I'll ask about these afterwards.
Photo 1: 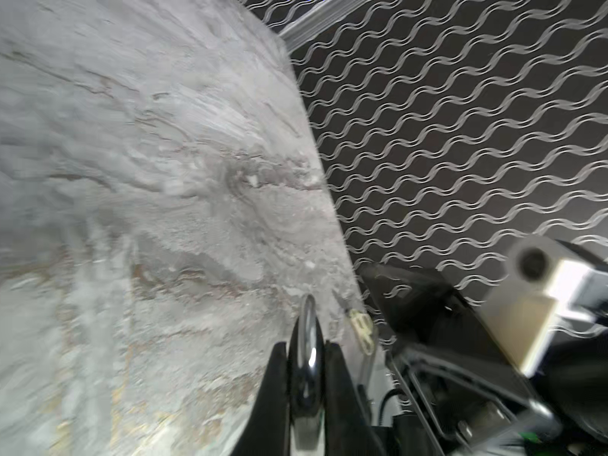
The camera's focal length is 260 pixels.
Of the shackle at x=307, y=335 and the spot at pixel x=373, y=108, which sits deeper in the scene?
the spot at pixel x=373, y=108

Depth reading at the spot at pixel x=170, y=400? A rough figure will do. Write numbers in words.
eight inches

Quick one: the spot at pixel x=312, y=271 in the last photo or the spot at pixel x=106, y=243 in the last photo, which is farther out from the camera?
the spot at pixel x=312, y=271 in the last photo

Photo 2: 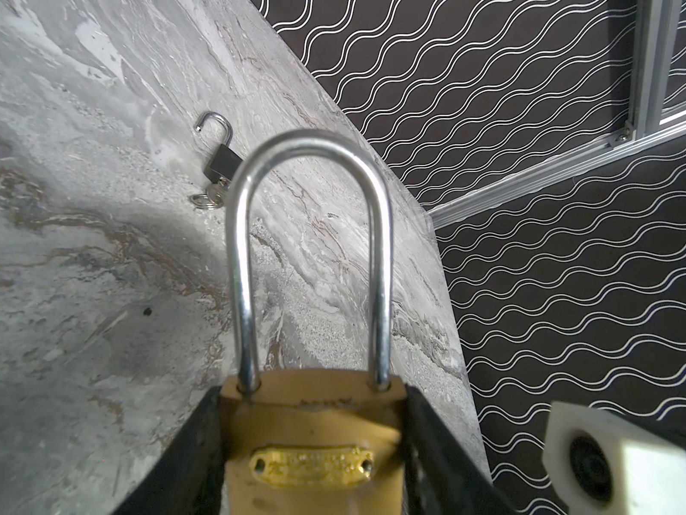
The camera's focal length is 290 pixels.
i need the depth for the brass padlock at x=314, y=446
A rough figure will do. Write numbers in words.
three inches

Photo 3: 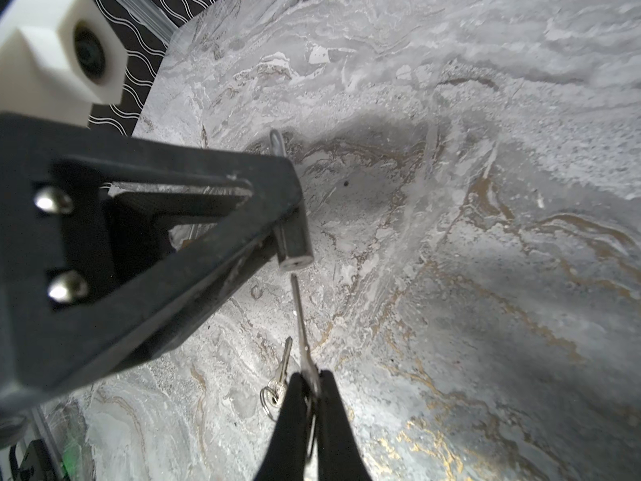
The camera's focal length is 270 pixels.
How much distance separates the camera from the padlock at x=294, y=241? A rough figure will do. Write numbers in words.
three inches

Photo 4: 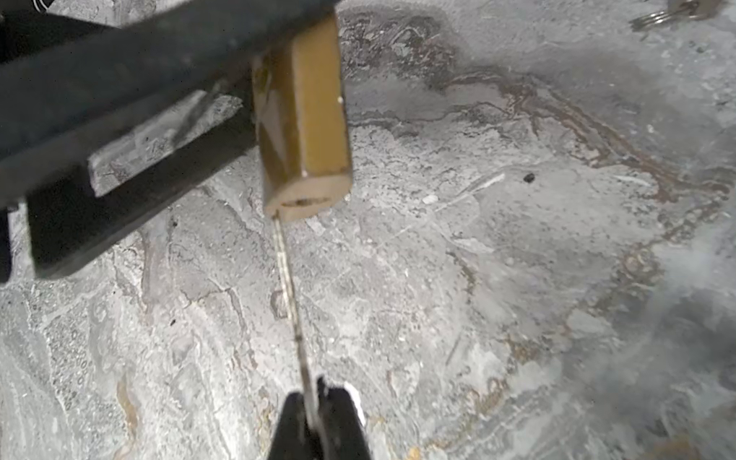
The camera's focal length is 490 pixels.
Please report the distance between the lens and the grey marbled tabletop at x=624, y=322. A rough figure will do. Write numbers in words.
seven inches

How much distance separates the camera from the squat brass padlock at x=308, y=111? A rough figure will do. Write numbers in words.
three inches

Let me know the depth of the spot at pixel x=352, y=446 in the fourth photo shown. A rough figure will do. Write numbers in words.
three inches

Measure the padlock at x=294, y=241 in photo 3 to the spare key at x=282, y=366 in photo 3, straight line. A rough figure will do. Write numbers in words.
six inches

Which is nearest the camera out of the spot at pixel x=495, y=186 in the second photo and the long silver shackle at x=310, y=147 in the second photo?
the long silver shackle at x=310, y=147 in the second photo

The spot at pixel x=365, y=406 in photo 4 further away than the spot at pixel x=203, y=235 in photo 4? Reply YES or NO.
NO

